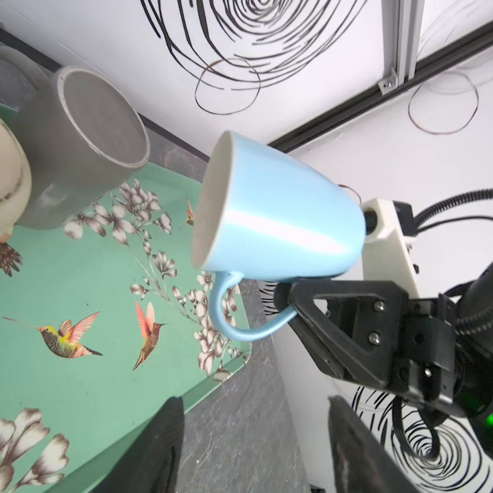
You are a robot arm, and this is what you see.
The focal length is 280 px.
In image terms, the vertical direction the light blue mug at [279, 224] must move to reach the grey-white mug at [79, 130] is up.
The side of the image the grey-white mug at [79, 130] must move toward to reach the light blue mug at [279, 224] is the right.
